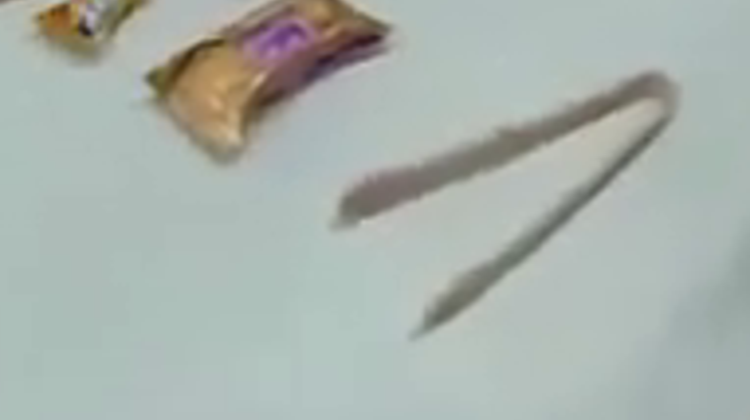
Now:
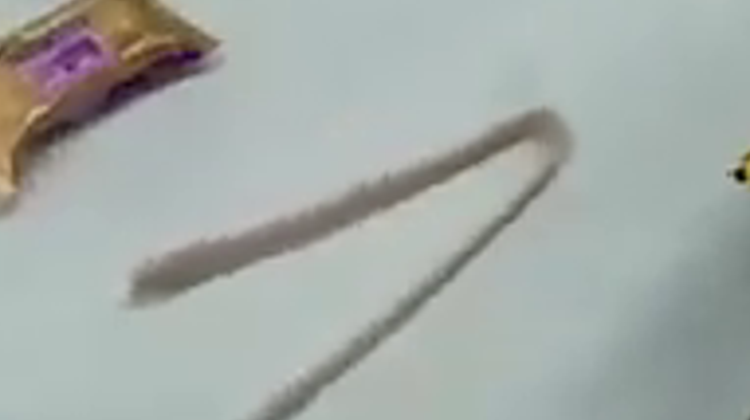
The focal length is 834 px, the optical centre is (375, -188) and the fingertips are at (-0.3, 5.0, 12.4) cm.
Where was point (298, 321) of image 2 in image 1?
[468, 235]
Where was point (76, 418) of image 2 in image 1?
[294, 314]
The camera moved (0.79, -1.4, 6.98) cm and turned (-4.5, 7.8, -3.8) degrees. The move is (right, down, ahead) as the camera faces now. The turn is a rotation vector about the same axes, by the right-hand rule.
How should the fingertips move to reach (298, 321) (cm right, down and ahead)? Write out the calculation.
In image 1: (468, 235)
Lens distortion: too large to triangulate
Depth ≈ 18.3 cm
Right of the camera ≈ -1.9 cm
Down from the camera ≈ 12.9 cm
From the fingertips = (right, down, depth) − fingertips = (-1.9, 12.9, 18.3) − (-0.3, 5.0, 12.4) = (-1.6, 7.9, 5.9) cm
Between the fingers? no
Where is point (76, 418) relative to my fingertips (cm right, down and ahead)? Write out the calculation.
In image 1: (294, 314)
Lens distortion: too large to triangulate
Depth ≈ 14.4 cm
Right of the camera ≈ -6.8 cm
Down from the camera ≈ 13.8 cm
From the fingertips = (right, down, depth) − fingertips = (-6.8, 13.8, 14.4) − (-0.3, 5.0, 12.4) = (-6.5, 8.8, 2.0) cm
Between the fingers? no
